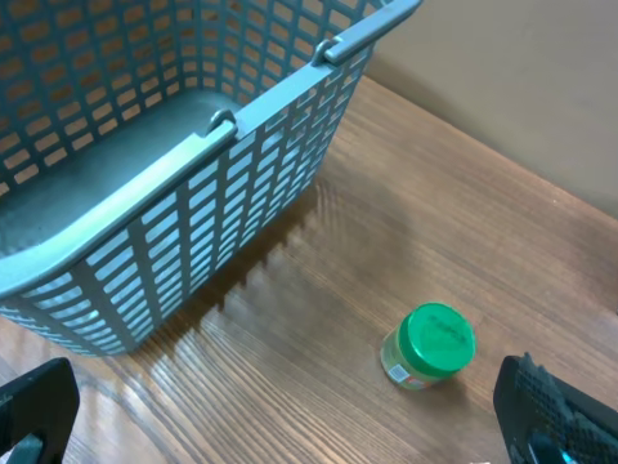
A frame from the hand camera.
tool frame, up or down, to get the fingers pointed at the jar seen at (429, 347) You'd move down.
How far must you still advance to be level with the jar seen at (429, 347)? Looks like 22.5 centimeters.
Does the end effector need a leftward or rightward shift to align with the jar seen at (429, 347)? Right.
